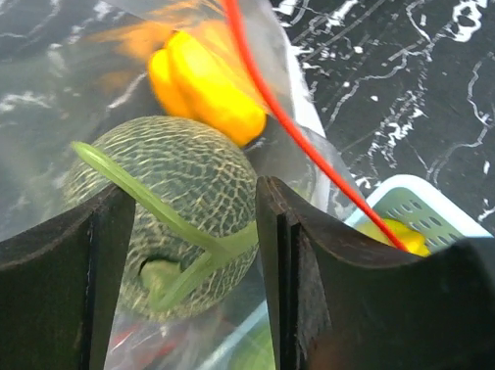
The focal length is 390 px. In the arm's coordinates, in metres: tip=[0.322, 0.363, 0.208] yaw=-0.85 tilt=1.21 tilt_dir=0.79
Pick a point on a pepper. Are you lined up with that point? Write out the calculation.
Pepper: at (194, 84)
Going straight down, the gripper lands at: (212, 198)
Error right in the picture ≈ -0.018 m
Error up in the picture ≈ 0.080 m
Picture right, in the arm's axes = (cos(yaw), sin(yaw)) = (cos(-0.85), sin(-0.85)) = (0.660, -0.751)
Picture up, in the arm's axes = (-sin(yaw), cos(yaw)) = (0.751, 0.660)
Move = error right × picture right + error up × picture up = -0.018 × (0.660, -0.751) + 0.080 × (0.751, 0.660) = (0.048, 0.066) m
Goal = tip + move = (0.322, 0.363) + (0.048, 0.066) = (0.370, 0.429) m
Distance to move = √(0.048² + 0.066²) = 0.082 m
Lined up (within 0.02 m)? 0.082 ≥ 0.02, so no
